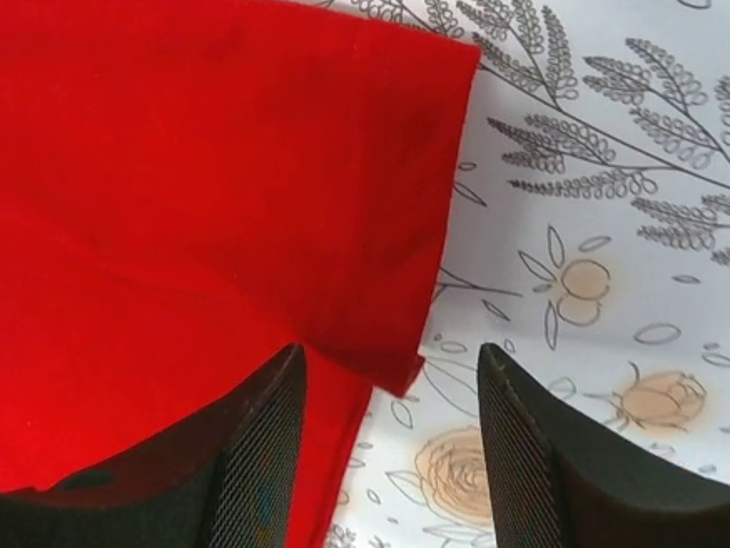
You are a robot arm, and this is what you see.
How much distance separates the camera from the point at <217, 436>, in cm? Digits only.
Answer: 9.2
Tell me if the point at <291, 306> is beyond 33 cm from the camera.
Answer: Nope.
I wonder if the point at <94, 306> is further away from the camera than the point at <271, 500>.
Answer: Yep.
how far the point at <246, 5> from the point at <94, 306>
In cm, please. Digits only.
Answer: 10.2
What's the camera depth reading for the point at <318, 166>, in cm? Digits only.
Answer: 14.9
What's the z-distance of the point at <147, 169> from the camera, in cm? Digits only.
Answer: 16.1
In this picture, how far from the camera is the point at <246, 5>, in cm? Digits only.
Answer: 13.5
